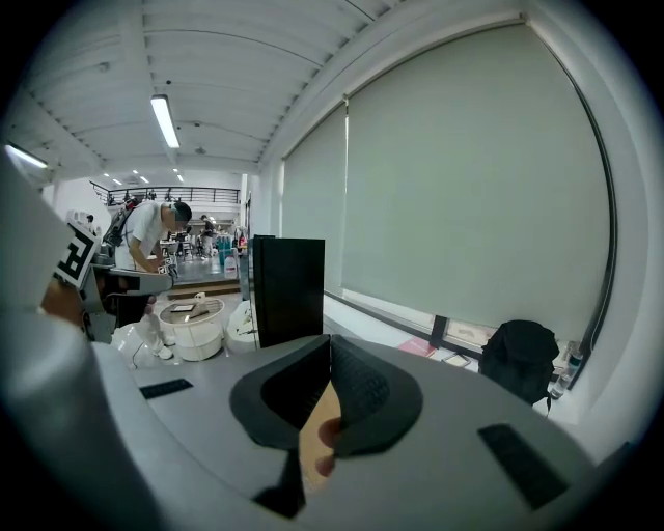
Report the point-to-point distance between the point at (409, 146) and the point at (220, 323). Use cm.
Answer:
about 218.1 centimeters
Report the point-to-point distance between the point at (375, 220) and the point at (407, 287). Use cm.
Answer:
about 51.3 centimeters
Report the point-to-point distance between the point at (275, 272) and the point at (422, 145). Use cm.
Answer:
about 112.0 centimeters
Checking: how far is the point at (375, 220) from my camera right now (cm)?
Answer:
about 107.9 centimeters
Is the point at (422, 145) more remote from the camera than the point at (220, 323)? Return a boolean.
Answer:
false
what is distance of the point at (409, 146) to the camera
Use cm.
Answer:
about 81.3 centimeters
